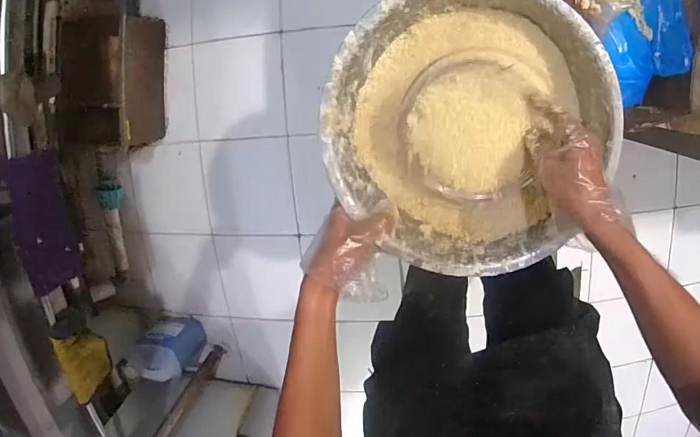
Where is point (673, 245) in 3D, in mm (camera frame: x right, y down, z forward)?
(1063, 131, 1207)

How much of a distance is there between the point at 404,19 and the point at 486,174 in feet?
0.690

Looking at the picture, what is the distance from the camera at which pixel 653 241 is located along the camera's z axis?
123.5 cm

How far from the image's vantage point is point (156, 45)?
4.139 ft

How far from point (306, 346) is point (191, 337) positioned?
1.108 metres

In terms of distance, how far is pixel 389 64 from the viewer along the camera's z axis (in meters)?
0.544

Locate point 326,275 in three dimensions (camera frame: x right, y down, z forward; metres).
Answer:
(-0.026, 0.062, 0.482)

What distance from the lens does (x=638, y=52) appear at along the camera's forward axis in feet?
1.718

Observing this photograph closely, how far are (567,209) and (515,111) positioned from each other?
121mm

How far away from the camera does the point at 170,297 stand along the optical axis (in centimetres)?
146.1

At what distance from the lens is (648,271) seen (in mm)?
343

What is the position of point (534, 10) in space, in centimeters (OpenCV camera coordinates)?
(20.6, -23.6, 43.7)

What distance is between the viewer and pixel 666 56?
1.716ft

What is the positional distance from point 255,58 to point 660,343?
1.238 metres

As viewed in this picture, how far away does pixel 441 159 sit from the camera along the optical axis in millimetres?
479

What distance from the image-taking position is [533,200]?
1.730ft
